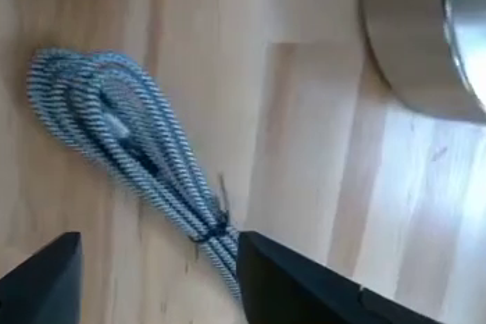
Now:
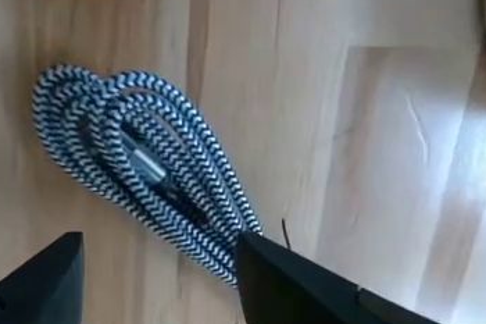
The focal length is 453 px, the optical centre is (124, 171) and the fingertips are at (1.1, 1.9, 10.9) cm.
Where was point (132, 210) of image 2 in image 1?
[105, 161]
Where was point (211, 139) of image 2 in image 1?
[165, 106]
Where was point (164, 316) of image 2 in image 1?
[128, 257]
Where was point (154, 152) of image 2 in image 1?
[119, 113]
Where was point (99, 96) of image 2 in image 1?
[80, 68]
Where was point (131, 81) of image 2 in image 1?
[104, 57]
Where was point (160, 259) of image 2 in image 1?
[124, 206]
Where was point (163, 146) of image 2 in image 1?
[126, 109]
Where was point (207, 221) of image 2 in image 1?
[162, 173]
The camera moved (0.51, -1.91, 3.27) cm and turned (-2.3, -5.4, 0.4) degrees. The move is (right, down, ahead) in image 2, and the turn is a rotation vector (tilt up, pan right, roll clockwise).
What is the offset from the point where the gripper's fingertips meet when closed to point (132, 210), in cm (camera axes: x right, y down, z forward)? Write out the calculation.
Same point in image 1: (105, 161)
Lens distortion: small
With the camera's turn undone = (105, 161) rotated by (2.3, 5.4, -0.4) degrees = (148, 143)
Shift in y = 143 - 210 = -67 px
Pixels from centre = 143 - 171 = -28 px
Depth = (focal length · move down - pixels from centre · move ahead) / shift = (453 · (-1.91) - (-28) · 3.27) / (-67) = (-865.23 - (-91.56)) / (-67) = -773.67 / (-67) = 11.5 cm
Right of the camera = (x - centre x) · depth / focal length = (132 - 124) · 11.5 / 453 = 0.2 cm
Down from the camera = (y - centre y) · depth / focal length = (210 - 171) · 11.5 / 453 = 1.0 cm
Offset = (right, down, depth) - fingertips = (0.2, 1.0, 11.5) - (1.1, 1.9, 10.9) = (-0.9, -0.9, 0.6) cm
Between the fingers? maybe
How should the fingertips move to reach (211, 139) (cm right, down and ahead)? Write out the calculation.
Same point in image 1: (165, 106)
Lens distortion: small
With the camera's turn undone = (165, 106) rotated by (2.3, 5.4, -0.4) degrees = (208, 86)
Shift in y = 86 - 139 = -53 px
Pixels from centre = 86 - 171 = -85 px
Depth = (focal length · move down - pixels from centre · move ahead) / shift = (453 · (-1.91) - (-85) · 3.27) / (-53) = (-865.23 - (-277.95)) / (-53) = -587.28 / (-53) = 11.1 cm
Right of the camera = (x - centre x) · depth / focal length = (211 - 124) · 11.1 / 453 = 2.1 cm
Down from the camera = (y - centre y) · depth / focal length = (139 - 171) · 11.1 / 453 = -0.8 cm
Offset = (right, down, depth) - fingertips = (2.1, -0.8, 11.1) - (1.1, 1.9, 10.9) = (1.0, -2.7, 0.2) cm
Between the fingers? no
